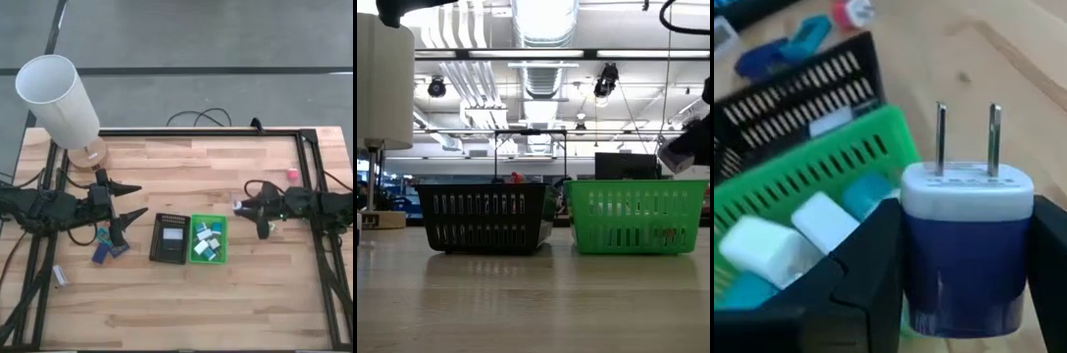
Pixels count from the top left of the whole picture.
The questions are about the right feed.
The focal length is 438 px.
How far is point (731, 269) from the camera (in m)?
0.27
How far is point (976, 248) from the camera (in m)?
0.09
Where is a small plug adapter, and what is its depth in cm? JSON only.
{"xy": [966, 225], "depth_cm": 8.9}
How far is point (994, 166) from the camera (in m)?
0.10
